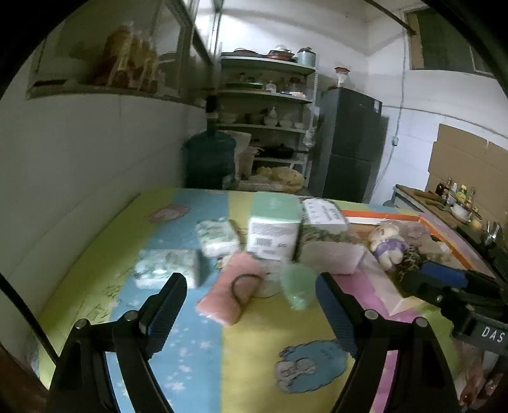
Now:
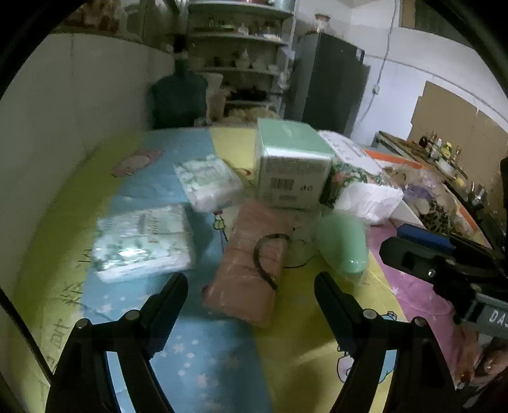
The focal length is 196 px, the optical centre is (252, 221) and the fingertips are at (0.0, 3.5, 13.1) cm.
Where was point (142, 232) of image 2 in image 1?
[167, 261]
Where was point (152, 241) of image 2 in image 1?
[173, 267]
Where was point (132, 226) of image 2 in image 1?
[162, 257]
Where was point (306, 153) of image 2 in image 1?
[280, 220]
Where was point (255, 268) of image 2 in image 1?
[230, 292]
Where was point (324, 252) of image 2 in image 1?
[284, 290]
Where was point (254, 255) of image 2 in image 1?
[231, 285]
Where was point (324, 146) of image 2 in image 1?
[296, 214]
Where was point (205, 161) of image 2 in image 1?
[217, 222]
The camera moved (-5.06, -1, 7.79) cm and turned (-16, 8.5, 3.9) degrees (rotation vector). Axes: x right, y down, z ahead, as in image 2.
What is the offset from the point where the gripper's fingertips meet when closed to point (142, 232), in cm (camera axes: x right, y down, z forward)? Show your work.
Match in image 1: (167, 261)
Lens distortion: too large to triangulate
Depth by eye ~ 11.6 cm
Right of the camera ~ -7.4 cm
Down from the camera ~ 0.7 cm
From the fingertips = (right, down, depth) - fingertips = (-7.4, 0.7, 11.6) - (0.0, 3.5, 13.1) = (-7.4, -2.8, -1.5) cm
Would closing now pinch that exact spot? no
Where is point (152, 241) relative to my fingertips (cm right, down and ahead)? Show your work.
Match in image 1: (173, 267)
Lens distortion: too large to triangulate
Depth by eye ~ 11.4 cm
Right of the camera ~ -6.4 cm
Down from the camera ~ 1.3 cm
From the fingertips = (right, down, depth) - fingertips = (-6.4, 1.3, 11.4) - (0.0, 3.5, 13.1) = (-6.4, -2.2, -1.7) cm
Would closing now pinch that exact spot? no
